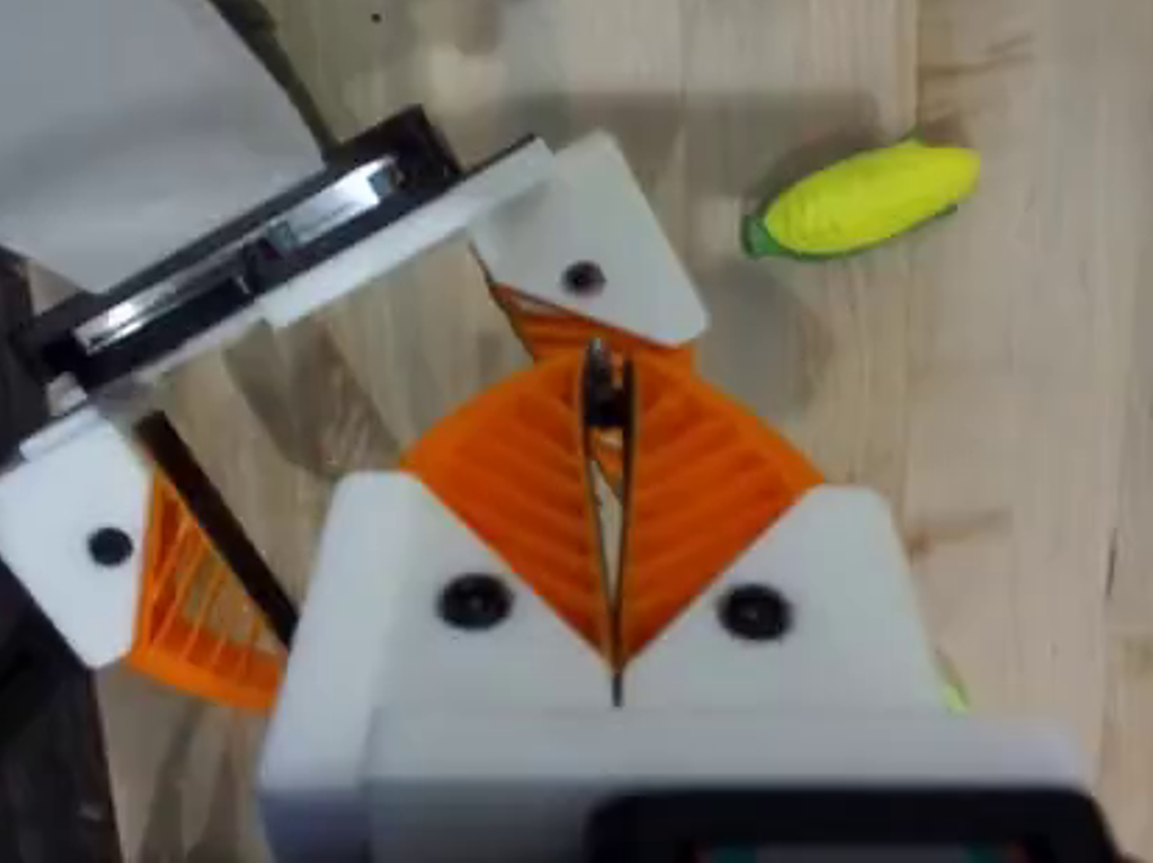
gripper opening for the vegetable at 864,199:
3 cm
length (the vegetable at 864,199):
9 cm
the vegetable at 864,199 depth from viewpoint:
38 cm
